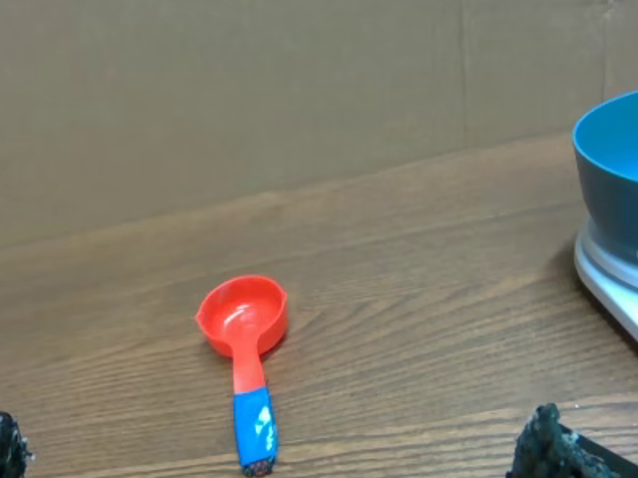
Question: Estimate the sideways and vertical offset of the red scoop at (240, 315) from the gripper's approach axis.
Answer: left by 2.7 cm, down by 13.6 cm

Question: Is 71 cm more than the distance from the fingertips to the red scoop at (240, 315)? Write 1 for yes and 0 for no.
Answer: 1

